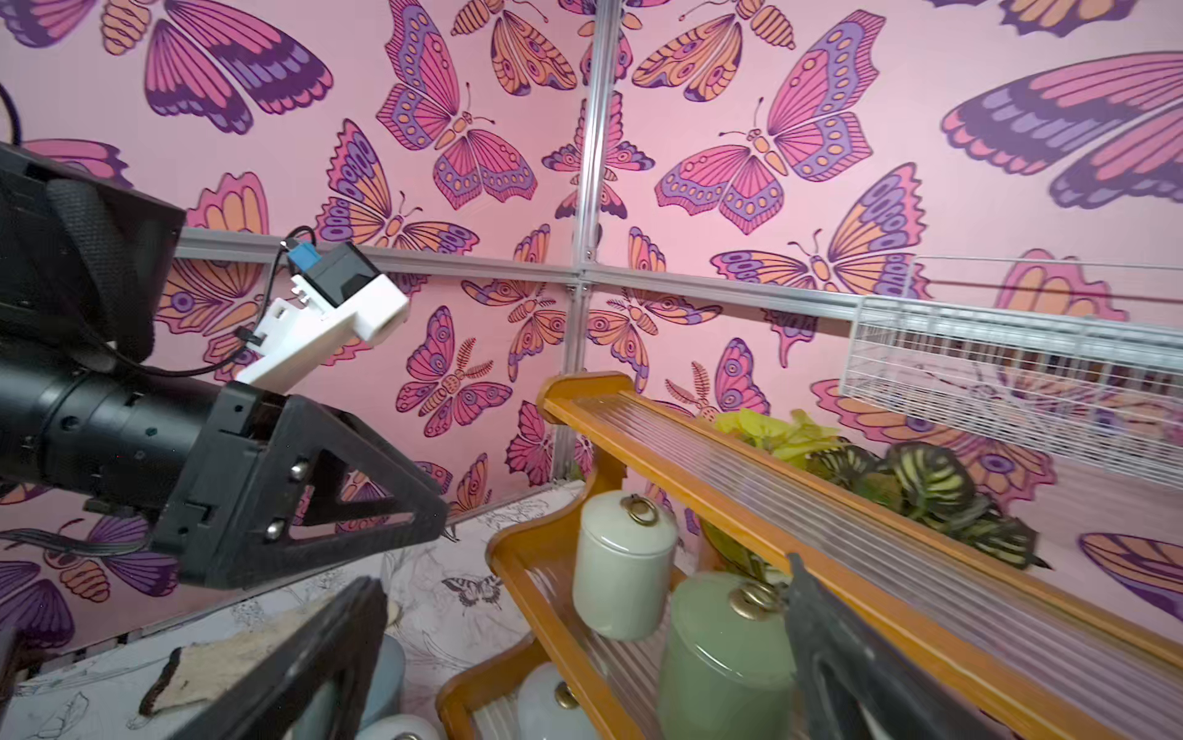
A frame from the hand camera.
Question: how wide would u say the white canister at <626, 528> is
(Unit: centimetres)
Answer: 7 centimeters.

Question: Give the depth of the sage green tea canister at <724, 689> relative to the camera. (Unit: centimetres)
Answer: 21 centimeters.

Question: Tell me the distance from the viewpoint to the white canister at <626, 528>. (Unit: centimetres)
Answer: 30 centimeters.

